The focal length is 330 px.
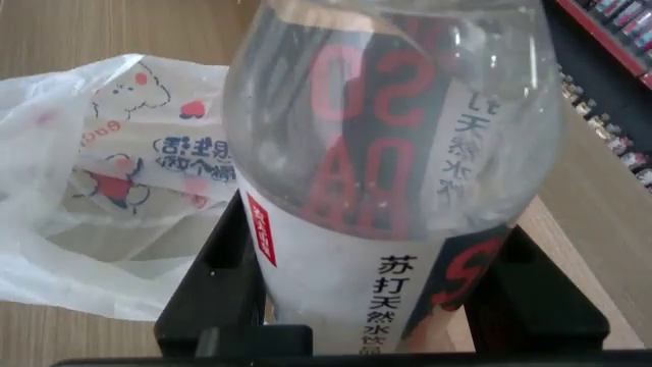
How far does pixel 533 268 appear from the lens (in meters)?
0.079

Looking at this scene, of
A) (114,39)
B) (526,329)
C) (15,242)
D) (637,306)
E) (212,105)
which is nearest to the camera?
(526,329)

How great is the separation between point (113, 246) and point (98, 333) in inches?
2.91

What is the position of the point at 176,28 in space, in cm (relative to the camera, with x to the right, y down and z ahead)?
(-24.2, -24.8, 53.8)

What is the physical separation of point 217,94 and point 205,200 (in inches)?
4.53

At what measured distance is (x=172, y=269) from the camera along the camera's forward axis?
30.4cm

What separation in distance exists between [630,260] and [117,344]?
367mm

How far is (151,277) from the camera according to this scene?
0.291m

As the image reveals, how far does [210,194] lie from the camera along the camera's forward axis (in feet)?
1.222

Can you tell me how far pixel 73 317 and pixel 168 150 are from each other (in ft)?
0.588

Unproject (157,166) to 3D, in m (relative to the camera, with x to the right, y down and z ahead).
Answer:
(-0.183, -0.016, 0.361)

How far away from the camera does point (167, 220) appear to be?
1.133 feet

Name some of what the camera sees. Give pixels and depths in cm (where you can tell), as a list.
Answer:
- shopping bag (112, 162): 34.4 cm
- clear bottle (392, 174)

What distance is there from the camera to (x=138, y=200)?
0.344m

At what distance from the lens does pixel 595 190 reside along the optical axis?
225 mm

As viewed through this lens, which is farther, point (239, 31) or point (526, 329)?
point (239, 31)

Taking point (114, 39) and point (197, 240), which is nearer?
point (197, 240)

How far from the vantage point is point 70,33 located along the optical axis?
44.7cm
